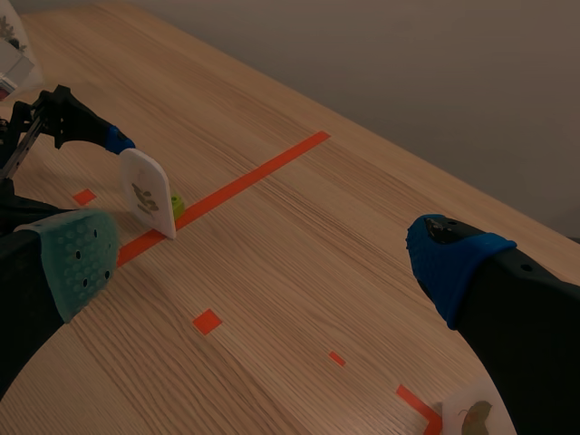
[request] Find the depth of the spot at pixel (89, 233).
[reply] Roughly 9.8 cm.
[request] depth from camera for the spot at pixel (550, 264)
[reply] Roughly 42.2 cm.
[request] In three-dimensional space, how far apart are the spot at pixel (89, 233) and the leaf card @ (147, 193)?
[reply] Roughly 26.5 cm.
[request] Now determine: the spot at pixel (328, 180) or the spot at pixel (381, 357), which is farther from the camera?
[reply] The spot at pixel (328, 180).
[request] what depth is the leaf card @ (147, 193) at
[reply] Roughly 34.6 cm.
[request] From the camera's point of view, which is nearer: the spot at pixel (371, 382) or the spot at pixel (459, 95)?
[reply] The spot at pixel (371, 382).
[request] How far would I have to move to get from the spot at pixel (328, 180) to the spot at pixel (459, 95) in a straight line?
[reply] Roughly 72.6 cm.
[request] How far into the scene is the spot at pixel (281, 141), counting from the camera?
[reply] Roughly 52.0 cm.
